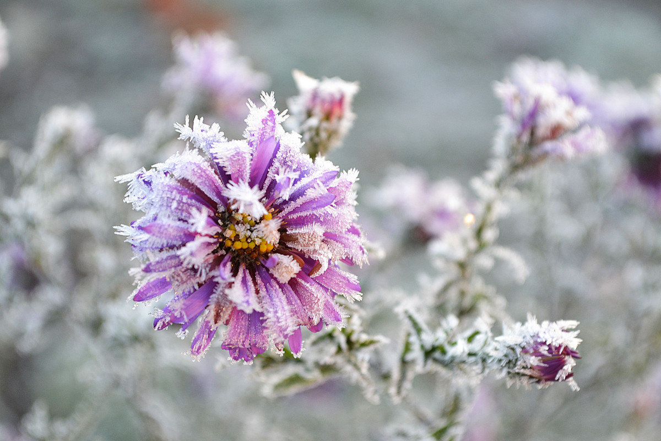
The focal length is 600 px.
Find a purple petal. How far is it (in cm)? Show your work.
Position in the image: (274, 304)
Edges: (260, 265), (284, 338)
Span in pixels = √((284 - 260)² + (338 - 265)²) = 77 px
Physical span ≈ 1.1 cm
Distance from the camera = focal length × physical span / span in pixels = 600 × 1.1 / 77 = 8.6 cm
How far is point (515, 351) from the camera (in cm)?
9.6
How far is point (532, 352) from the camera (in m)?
0.094
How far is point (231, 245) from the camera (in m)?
0.091
